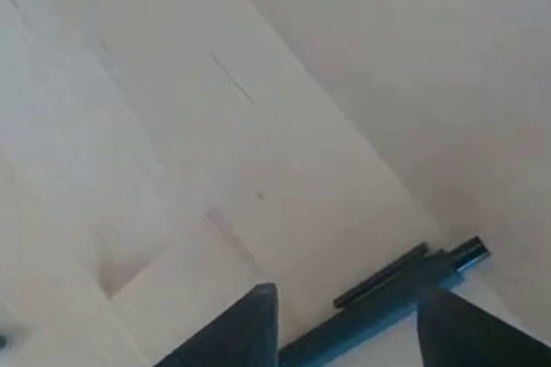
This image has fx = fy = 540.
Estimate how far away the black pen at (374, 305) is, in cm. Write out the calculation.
True size ≈ 1.4 cm
Endpoints: (360, 283), (388, 326)
Size in pixels = √((388 − 360)² + (326 − 283)²) = 51 px
Depth = focal length × true size ÷ size in pixels = 540 × 1.4 ÷ 51 = 14.8 cm
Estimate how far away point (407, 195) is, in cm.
14.6
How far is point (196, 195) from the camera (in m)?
0.163
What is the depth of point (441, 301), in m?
0.092
